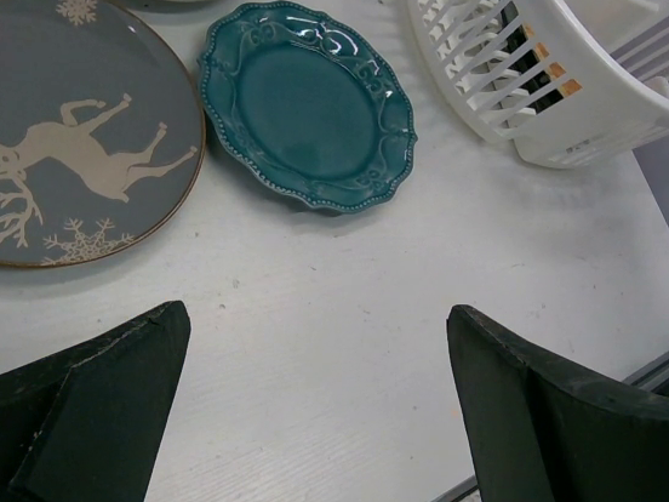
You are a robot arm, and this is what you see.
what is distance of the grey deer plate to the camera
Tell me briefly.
Maybe 306 millimeters.
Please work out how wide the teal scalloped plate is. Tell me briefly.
About 202 millimeters, judging by the image.
